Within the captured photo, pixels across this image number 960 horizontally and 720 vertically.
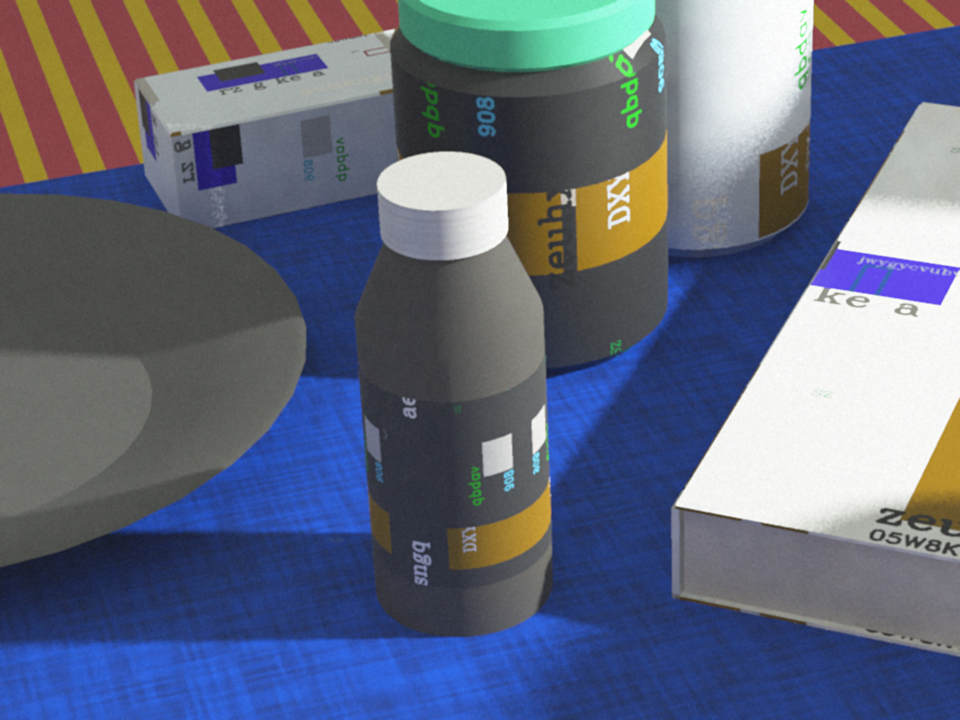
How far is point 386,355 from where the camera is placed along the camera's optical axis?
24.45 inches

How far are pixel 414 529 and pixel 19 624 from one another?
10.7cm

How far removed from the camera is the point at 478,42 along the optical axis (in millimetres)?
709

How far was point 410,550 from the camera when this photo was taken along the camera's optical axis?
0.65 m

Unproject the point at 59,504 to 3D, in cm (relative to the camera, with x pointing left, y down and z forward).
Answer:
(11.2, 3.8, 70.4)

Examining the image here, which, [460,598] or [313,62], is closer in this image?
[460,598]

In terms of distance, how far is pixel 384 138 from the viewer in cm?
85.6

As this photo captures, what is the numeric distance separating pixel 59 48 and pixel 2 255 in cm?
199.5

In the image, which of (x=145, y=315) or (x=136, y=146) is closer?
(x=145, y=315)

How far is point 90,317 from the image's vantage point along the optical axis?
79.4cm

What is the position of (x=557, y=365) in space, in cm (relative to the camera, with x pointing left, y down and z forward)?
(-2.2, 0.2, 75.4)

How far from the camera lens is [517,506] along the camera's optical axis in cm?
64.3

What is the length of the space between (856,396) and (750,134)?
13.0 centimetres

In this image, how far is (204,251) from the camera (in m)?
0.80

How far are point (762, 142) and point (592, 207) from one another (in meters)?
0.09

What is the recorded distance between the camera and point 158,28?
280.1cm

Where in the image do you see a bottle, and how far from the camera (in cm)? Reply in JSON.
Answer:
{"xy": [454, 404], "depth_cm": 62.2}

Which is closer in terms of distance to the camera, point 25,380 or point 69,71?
point 25,380
